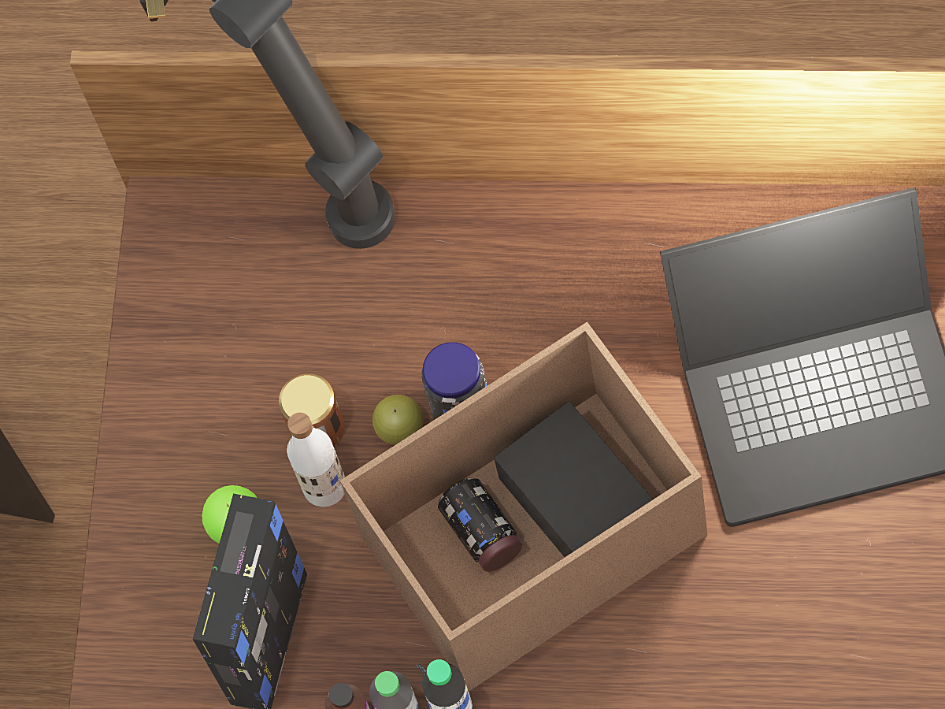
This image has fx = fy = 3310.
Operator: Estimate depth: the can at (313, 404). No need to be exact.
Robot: 438 centimetres
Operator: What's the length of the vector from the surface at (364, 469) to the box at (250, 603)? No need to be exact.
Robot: 24 centimetres
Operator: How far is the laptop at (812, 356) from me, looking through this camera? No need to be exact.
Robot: 444 centimetres
